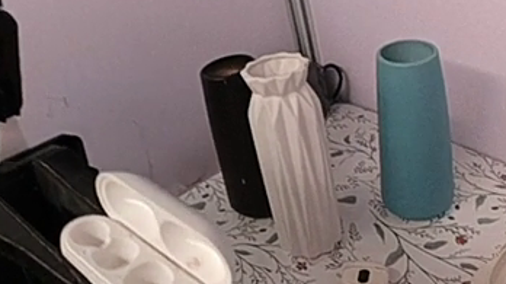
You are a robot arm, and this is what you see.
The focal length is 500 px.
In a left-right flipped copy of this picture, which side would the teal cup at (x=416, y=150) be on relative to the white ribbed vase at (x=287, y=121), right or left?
Left
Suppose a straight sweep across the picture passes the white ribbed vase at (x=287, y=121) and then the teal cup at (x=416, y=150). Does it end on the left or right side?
Right
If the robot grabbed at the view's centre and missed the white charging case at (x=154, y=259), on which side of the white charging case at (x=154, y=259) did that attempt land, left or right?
Right
